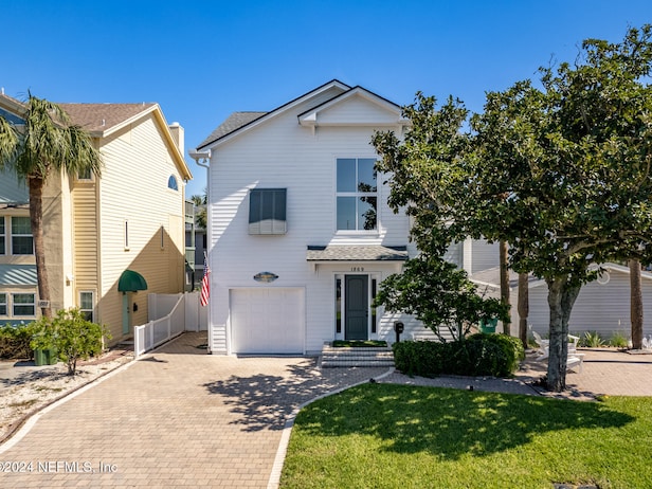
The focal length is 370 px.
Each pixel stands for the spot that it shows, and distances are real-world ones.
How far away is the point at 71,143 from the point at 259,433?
11793 millimetres

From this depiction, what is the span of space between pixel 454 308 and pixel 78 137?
14046 millimetres

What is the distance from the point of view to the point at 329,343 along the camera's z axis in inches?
547

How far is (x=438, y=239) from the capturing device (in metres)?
10.1

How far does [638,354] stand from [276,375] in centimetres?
1373

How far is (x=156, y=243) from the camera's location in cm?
2000

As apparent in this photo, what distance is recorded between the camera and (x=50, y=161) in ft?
42.0

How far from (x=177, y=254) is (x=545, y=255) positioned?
1974 cm

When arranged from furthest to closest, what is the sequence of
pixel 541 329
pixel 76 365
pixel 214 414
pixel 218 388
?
pixel 541 329, pixel 76 365, pixel 218 388, pixel 214 414

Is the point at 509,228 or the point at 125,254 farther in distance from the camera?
the point at 125,254

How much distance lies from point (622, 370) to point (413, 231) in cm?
816

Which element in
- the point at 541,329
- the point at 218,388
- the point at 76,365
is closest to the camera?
the point at 218,388

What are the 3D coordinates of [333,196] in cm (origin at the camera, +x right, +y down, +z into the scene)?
(31, -182, 1417)

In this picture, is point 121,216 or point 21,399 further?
point 121,216

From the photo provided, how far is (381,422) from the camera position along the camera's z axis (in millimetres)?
8056

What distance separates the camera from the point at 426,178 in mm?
10040

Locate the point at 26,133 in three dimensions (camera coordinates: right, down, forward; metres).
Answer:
(-9.81, -3.63, 12.40)

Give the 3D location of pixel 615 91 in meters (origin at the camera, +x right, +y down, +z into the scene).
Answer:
(6.41, -3.38, 8.21)

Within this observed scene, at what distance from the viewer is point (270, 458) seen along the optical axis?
6949 mm

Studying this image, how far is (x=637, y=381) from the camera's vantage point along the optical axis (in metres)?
10.8

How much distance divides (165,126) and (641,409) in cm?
2251

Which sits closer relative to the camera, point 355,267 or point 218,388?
point 218,388

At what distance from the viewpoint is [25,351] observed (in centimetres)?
1359
